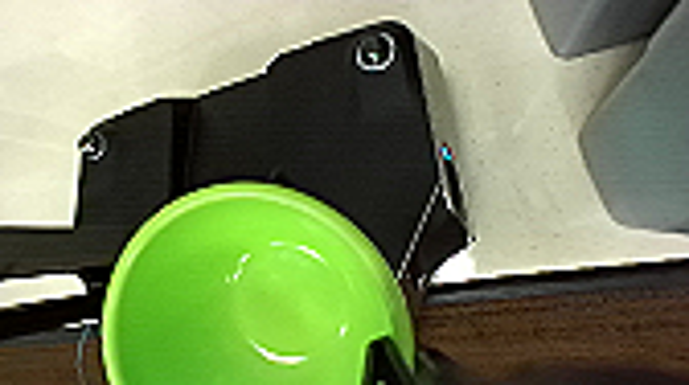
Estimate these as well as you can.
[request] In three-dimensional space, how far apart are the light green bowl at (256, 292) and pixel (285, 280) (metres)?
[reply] About 0.015 meters, straight-line.
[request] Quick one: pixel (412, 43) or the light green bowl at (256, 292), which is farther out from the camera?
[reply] My answer is pixel (412, 43).
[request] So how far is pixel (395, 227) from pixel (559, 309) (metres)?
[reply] Roughly 0.423 meters in a straight line.
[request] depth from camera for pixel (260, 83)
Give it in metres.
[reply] Pixel (260, 83) sits about 0.621 meters away.
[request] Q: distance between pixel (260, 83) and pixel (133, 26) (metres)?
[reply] Somewhere around 0.693 meters.
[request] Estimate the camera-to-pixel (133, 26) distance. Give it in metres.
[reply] Approximately 1.052 meters.
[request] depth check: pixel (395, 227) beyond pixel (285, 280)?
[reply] yes
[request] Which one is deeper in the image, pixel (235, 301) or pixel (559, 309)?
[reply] Pixel (559, 309) sits farther back.
